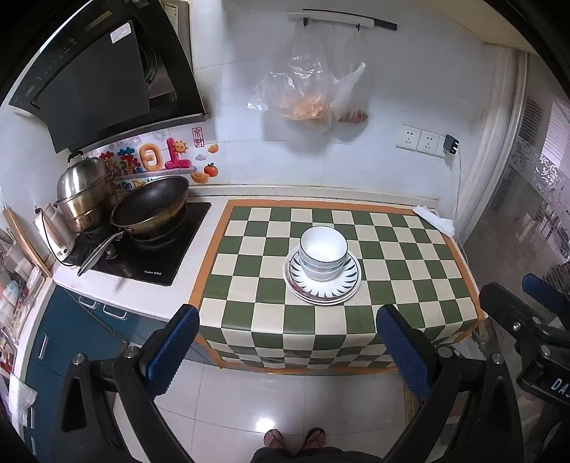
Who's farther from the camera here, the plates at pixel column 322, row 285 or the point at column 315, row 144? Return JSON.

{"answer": "point at column 315, row 144"}

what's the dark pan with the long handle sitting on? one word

Stove

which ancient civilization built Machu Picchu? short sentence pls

Machu Picchu was built by the Inca in the 15th century.

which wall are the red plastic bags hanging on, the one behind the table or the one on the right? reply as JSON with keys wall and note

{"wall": "behind the table", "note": "the bags are clear/whitish, not red"}

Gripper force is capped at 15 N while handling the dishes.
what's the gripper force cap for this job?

The gripper force is capped at 15 N.

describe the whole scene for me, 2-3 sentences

It's a small kitchen seen through a wide-angle lens, with a table against the back wall holding white dishes in the middle of a green and white checkered covering. On the left there's a white counter with a black stove, pans and a kettle under a black range hood. Black gripper parts show at the lower edges, and someone's feet in sandals are visible on the tiled floor.

